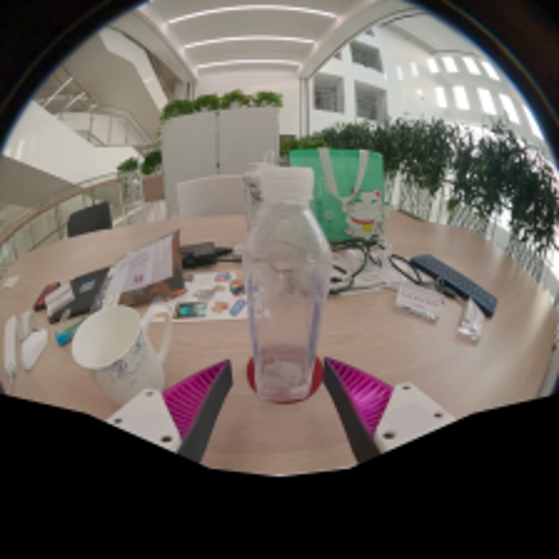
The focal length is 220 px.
Question: Give me the depth of point (106,243). Roughly is fine. Write numbers in words.
Answer: Sixty-three centimetres

Question: Check whether the distance from the camera to the table at (375,338) is below 10 centimetres. Return a boolean.
Answer: False

Question: Any idea how far the white cup at (118,348) is from the table at (375,338)? Roughly is fine. Write numbers in words.
Answer: Thirty-four centimetres

Question: Which one is more distant from the lens: the white cup at (118,348) or point (445,193)?
Answer: Point (445,193)

Question: What is the depth value of point (126,180)? Roughly is fine. Write numbers in words.
Answer: Two hundred forty-two centimetres

Question: If you measured from the camera, would point (300,150) or point (245,108) be closer?
Answer: Point (300,150)

